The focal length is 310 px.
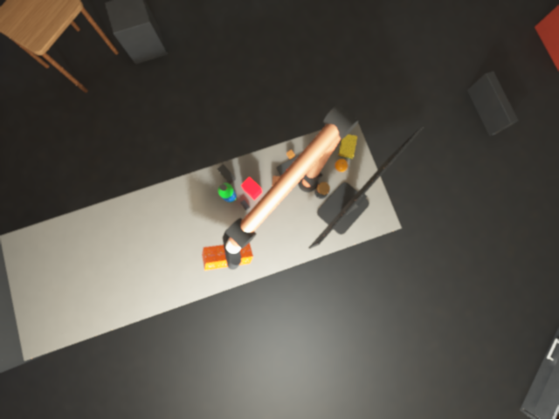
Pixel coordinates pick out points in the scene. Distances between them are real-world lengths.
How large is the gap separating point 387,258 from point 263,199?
4.596ft

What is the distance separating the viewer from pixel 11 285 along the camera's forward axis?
4.674 ft

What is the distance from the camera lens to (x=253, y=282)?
2.088 meters

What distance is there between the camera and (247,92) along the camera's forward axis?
232.0 centimetres

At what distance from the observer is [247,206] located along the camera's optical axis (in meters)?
1.461

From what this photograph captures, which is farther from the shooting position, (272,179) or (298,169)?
(272,179)

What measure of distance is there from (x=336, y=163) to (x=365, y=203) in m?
0.237

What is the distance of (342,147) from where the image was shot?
4.899 ft

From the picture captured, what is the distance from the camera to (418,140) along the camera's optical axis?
2.251 meters

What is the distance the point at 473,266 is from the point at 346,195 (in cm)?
127.0

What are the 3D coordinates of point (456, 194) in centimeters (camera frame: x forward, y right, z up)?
(218.4, 125.9, 10.9)

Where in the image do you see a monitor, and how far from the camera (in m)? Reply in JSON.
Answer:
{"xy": [345, 195], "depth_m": 1.479}

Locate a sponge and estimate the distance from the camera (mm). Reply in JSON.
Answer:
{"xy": [348, 147], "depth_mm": 1494}

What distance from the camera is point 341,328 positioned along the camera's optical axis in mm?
2036

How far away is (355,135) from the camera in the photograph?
59.26 inches

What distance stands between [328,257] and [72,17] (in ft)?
7.397

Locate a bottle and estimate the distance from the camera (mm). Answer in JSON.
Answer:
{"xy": [227, 192], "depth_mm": 1345}

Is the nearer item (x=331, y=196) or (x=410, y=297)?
(x=331, y=196)

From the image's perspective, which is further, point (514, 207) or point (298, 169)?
point (514, 207)

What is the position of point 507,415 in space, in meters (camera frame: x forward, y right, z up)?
(1.945, 1.448, -1.310)

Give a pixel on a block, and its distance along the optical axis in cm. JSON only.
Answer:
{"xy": [251, 188], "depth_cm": 140.9}
